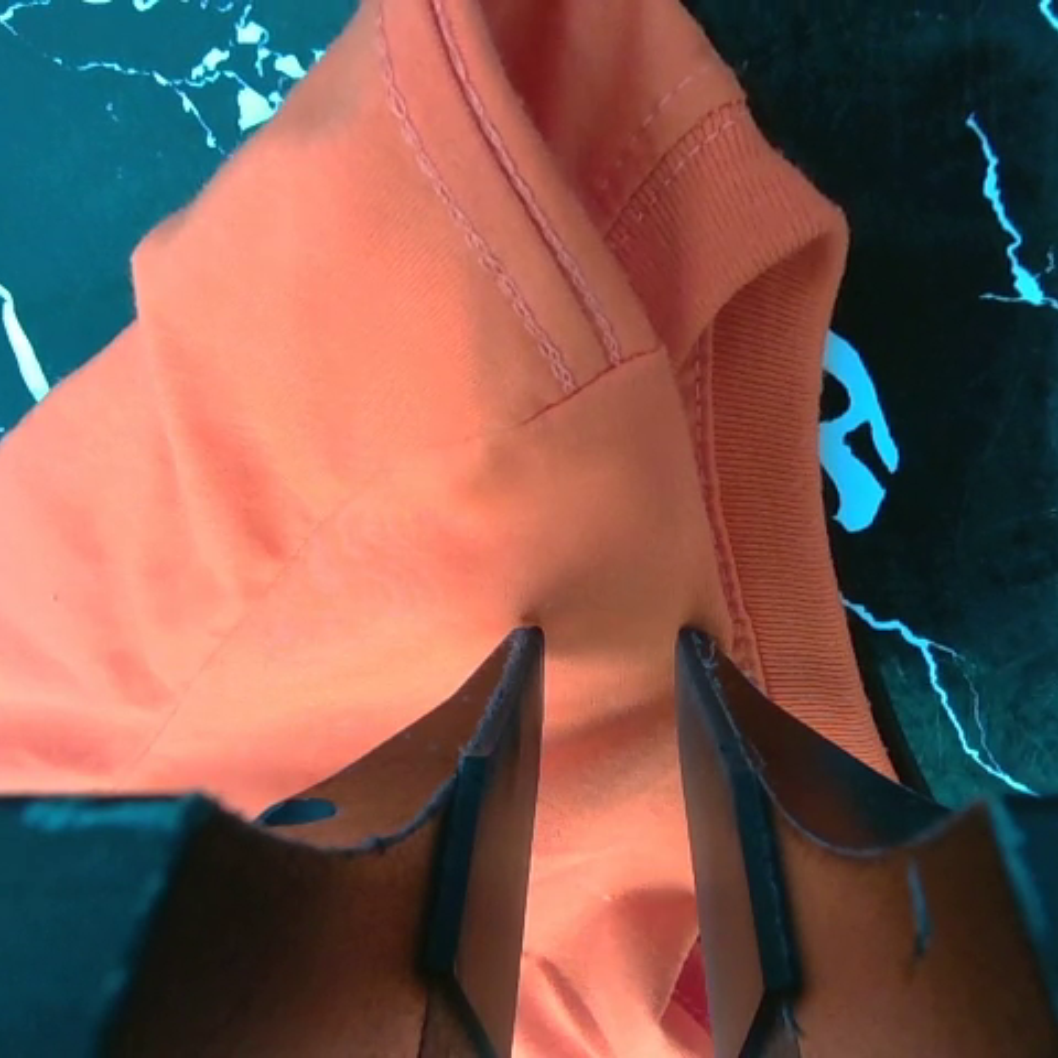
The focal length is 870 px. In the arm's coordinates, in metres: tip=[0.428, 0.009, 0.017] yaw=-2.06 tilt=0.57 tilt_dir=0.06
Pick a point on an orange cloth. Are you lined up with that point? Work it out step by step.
Orange cloth: pixel (463, 373)
Where the gripper would land: (606, 650)
Error right in the picture ≈ -0.017 m
Error up in the picture ≈ 0.049 m
Picture right, in the arm's axes = (cos(yaw), sin(yaw)) = (cos(-2.06), sin(-2.06)) = (-0.470, -0.883)
Picture up, in the arm's axes = (-sin(yaw), cos(yaw)) = (0.883, -0.470)
Move = error right × picture right + error up × picture up = -0.017 × (-0.470, -0.883) + 0.049 × (0.883, -0.470) = (0.051, -0.008) m
Target = tip + move = (0.428, 0.009) + (0.051, -0.008) = (0.479, 0.001) m
Distance to move = √(0.051² + (-0.008)²) = 0.052 m
Lined up (within 0.02 m)? 0.052 ≥ 0.02, so no
